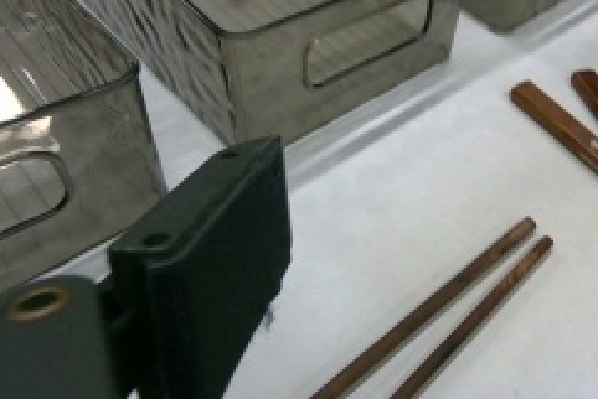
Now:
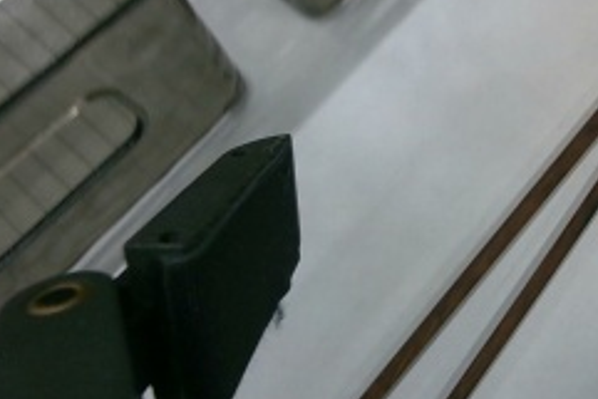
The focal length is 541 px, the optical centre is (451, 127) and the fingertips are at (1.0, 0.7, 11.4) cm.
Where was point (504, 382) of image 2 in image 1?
out of view
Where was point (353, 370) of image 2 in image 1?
out of view
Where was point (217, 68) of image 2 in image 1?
[149, 176]
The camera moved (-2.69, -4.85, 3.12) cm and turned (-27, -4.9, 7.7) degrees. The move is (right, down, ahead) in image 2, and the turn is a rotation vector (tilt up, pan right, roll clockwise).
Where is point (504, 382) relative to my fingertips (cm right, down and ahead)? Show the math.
Same point in image 1: out of view, so can't triangulate
Depth: about 17.5 cm
Right of the camera = (x - centre x) * depth / focal length = (504 - 451) * 17.5 / 541 = 1.7 cm
Down from the camera = (y - centre y) * depth / focal length = (382 - 127) * 17.5 / 541 = 8.2 cm
Offset = (right, down, depth) - fingertips = (1.7, 8.2, 17.5) - (1.0, 0.7, 11.4) = (0.7, 7.5, 6.1) cm
Between the fingers? no
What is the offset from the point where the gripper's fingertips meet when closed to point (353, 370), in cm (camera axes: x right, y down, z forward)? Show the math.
Same point in image 1: out of view, so can't triangulate
Depth: about 17.6 cm
Right of the camera = (x - centre x) * depth / focal length = (353 - 451) * 17.6 / 541 = -3.2 cm
Down from the camera = (y - centre y) * depth / focal length = (370 - 127) * 17.6 / 541 = 7.9 cm
Offset = (right, down, depth) - fingertips = (-3.2, 7.9, 17.6) - (1.0, 0.7, 11.4) = (-4.2, 7.2, 6.2) cm
Between the fingers? no
